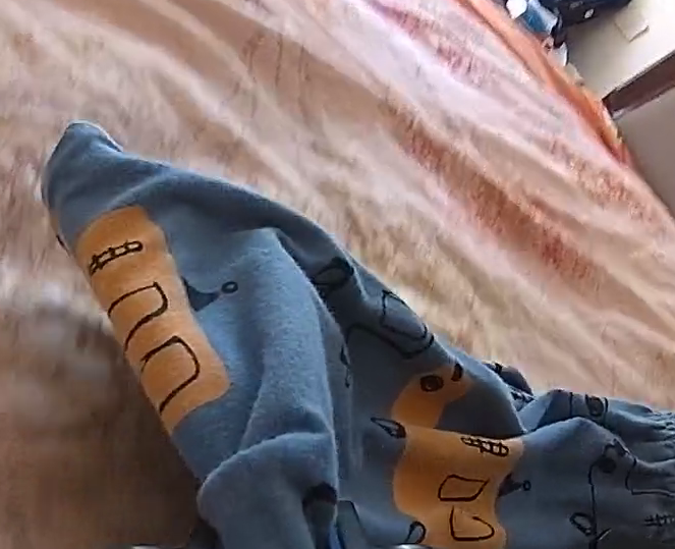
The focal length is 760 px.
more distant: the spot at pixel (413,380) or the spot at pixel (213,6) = spot at pixel (213,6)
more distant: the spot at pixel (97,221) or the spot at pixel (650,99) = spot at pixel (650,99)
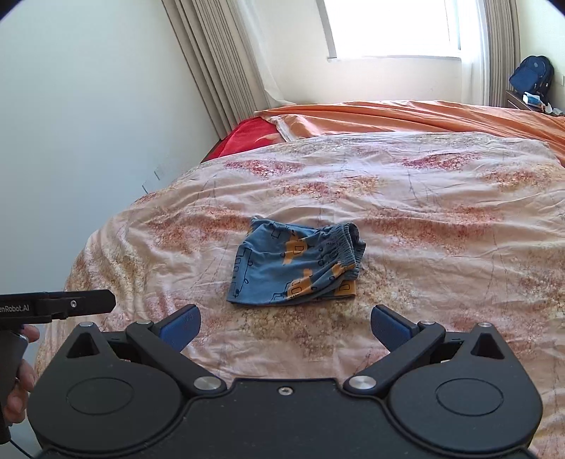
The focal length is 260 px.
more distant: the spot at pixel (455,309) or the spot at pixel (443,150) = spot at pixel (443,150)
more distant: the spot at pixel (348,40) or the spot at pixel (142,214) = spot at pixel (348,40)
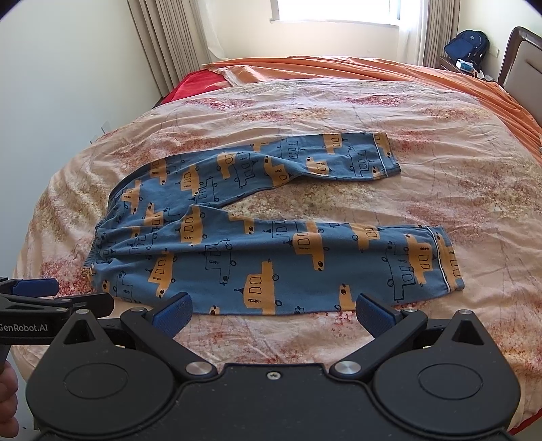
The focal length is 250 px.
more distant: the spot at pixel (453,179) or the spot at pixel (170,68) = spot at pixel (170,68)
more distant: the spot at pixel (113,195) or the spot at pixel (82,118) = spot at pixel (82,118)
